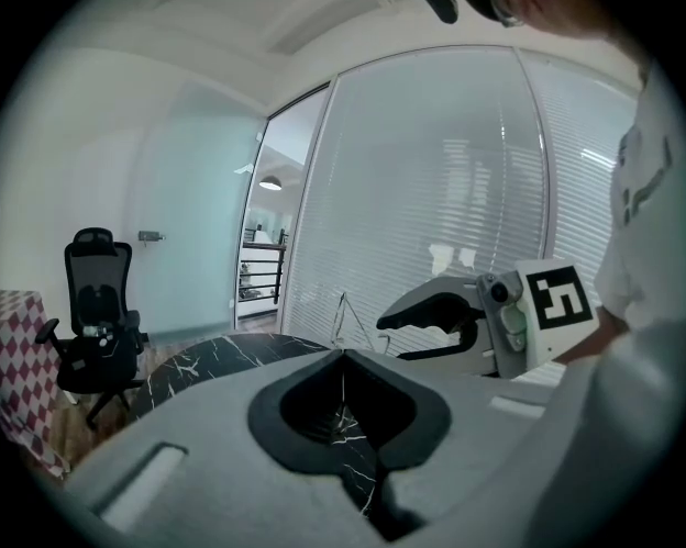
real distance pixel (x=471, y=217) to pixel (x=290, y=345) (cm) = 87.2
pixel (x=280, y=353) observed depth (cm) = 63.4
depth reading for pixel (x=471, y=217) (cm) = 46.1
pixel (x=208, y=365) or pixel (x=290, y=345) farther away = pixel (x=290, y=345)
